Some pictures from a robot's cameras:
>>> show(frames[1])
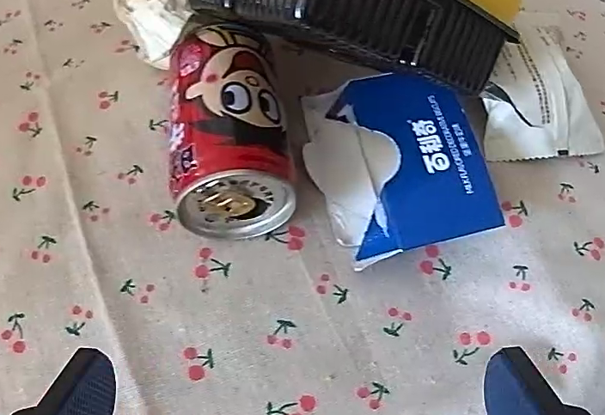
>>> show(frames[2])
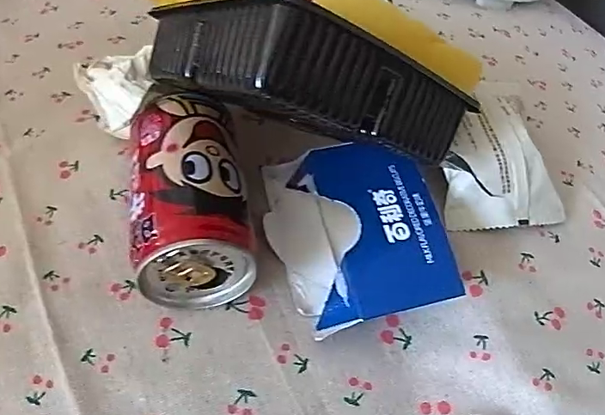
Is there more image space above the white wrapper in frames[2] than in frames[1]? yes
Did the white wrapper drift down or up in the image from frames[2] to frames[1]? up
